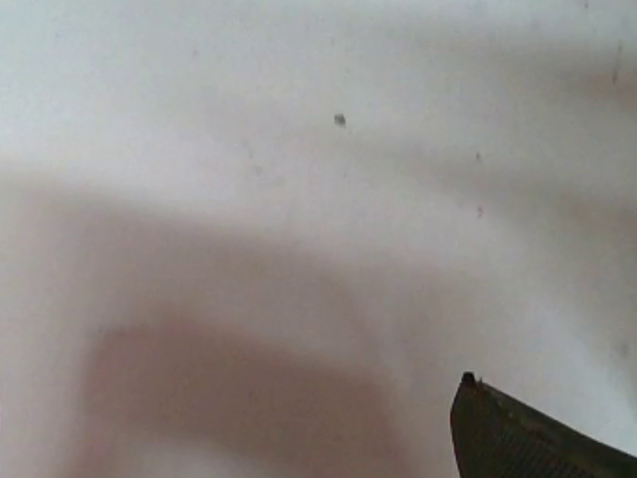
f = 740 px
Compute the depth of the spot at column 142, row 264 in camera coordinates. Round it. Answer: 20 centimeters
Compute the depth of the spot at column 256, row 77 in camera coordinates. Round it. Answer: 23 centimeters
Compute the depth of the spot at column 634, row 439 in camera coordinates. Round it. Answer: 18 centimeters
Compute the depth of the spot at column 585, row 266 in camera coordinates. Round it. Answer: 21 centimeters
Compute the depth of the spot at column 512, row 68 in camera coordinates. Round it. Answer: 24 centimeters
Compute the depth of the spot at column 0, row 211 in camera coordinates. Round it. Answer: 21 centimeters
